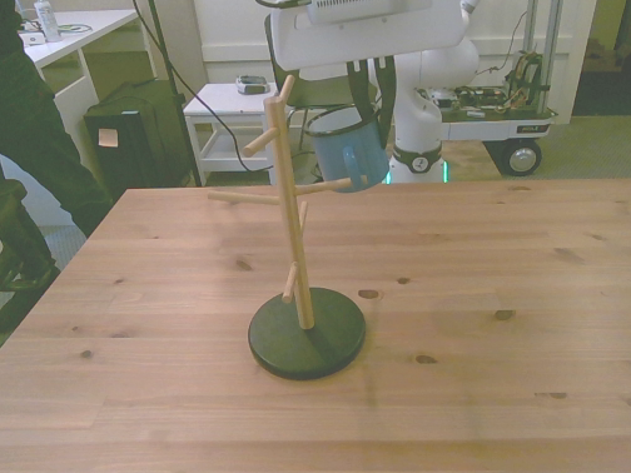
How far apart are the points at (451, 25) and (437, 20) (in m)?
0.015
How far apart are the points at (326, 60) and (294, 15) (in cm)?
5.5
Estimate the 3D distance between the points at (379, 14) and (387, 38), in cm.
2.4
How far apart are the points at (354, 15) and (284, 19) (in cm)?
7.4
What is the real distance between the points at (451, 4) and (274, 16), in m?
0.180
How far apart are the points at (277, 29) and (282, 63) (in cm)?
3.5
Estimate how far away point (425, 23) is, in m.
0.493
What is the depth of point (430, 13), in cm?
48.9
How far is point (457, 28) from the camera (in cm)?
48.9
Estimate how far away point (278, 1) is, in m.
0.504
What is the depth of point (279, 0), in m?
0.503
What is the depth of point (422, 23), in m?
0.494
